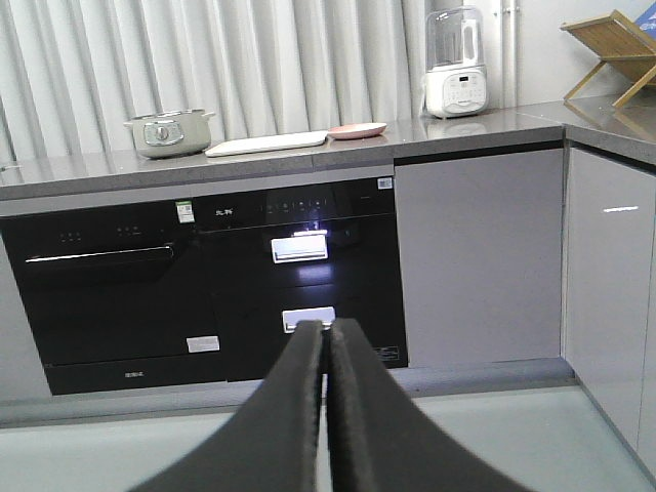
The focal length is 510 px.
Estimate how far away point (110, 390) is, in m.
1.701
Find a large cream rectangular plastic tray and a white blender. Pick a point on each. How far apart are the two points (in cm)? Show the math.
Large cream rectangular plastic tray: pixel (292, 140), depth ≈ 166.8 cm
White blender: pixel (456, 86), depth ≈ 175.5 cm
Difference across the image ≈ 59.4 cm
Depth difference = 175.5 - 166.8 = 8.7 cm
Straight-line distance = √(difference across the image² + depth difference²) = √(59.4² + 8.7²) = 60.0 cm
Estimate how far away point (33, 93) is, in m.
2.036
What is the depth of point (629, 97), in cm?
154.0
